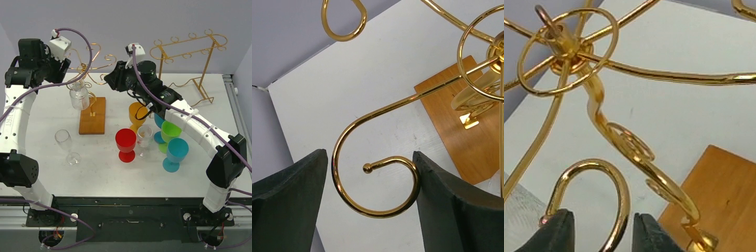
Identify the one closer to the camera: pixel column 611, row 7 or the rack near column 740, row 201. -> The rack near column 740, row 201.
distance from camera to pixel column 691, row 229? -> Approximately 18.1in.
What's the distance between pixel column 611, row 7 and the rack near column 740, row 201? -> Approximately 16.7in.
What's the camera's distance to pixel column 721, row 183? -> Approximately 19.3in.
Given 42in, is pixel column 672, row 99 nearer the camera than that? -> Yes.
How much distance separates the camera from pixel column 551, row 134? -> Approximately 25.8in.
